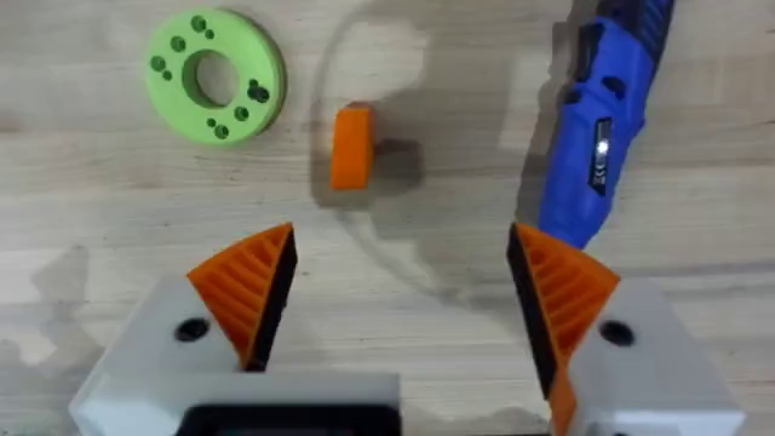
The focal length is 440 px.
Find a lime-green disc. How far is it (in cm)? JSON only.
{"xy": [200, 32], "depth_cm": 28.6}
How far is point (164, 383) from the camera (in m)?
0.10
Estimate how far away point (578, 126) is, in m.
0.28
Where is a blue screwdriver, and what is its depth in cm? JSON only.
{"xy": [623, 40], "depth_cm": 26.7}
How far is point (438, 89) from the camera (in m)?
0.31
